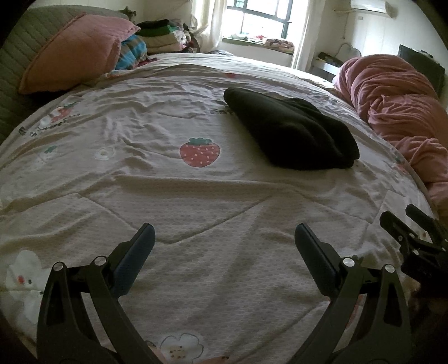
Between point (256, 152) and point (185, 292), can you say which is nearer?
point (185, 292)

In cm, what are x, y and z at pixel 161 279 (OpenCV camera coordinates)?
(-4.6, 7.4, 10.7)

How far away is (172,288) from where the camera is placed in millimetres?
103

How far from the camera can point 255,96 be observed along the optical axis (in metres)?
0.296

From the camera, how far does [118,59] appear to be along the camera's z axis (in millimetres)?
452

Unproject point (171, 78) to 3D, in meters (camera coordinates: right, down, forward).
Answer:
(-0.180, -0.349, 0.505)

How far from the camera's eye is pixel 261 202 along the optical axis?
17.4 cm

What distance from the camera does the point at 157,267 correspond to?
11.3 centimetres

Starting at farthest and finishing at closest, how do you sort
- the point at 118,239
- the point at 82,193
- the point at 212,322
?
the point at 82,193
the point at 118,239
the point at 212,322

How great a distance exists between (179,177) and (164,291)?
0.123 meters

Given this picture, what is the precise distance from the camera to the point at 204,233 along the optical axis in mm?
143

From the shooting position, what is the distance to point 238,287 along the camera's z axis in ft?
0.359

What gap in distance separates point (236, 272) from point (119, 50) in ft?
2.539

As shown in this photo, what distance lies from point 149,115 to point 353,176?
402 mm

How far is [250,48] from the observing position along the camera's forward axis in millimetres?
2211

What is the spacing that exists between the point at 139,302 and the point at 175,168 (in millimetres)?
154

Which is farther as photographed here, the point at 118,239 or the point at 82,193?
the point at 82,193

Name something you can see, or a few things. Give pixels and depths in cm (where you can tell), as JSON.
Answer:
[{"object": "pink pillow", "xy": [75, 53]}, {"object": "strawberry-print bedspread", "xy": [173, 195], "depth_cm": 16.8}]
